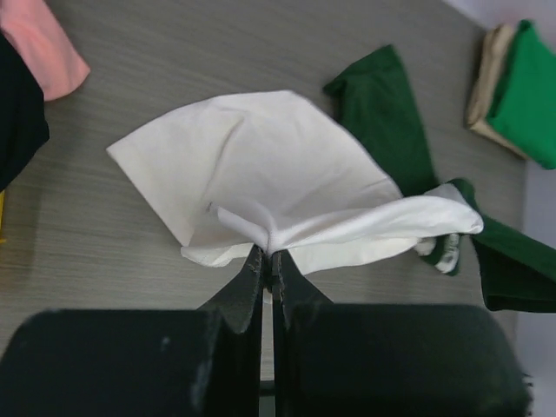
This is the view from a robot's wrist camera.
Prompt: For this image, determine the depth of the shirt near (x=261, y=165). Answer in centimetres. Digits only. Not visible? Then just say 'absent'.
Response: 45.6

Prompt: Not the pixel distance, the real one: how far is pixel (x=334, y=62) from pixel (x=101, y=16) (centimetres)? Digits only.
Response: 32.2

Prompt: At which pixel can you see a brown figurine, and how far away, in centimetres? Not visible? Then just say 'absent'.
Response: absent

Prompt: How much greater is the camera distance to pixel (x=536, y=367) than to pixel (x=403, y=316) (centimetres)? Digits only.
Response: 69.8

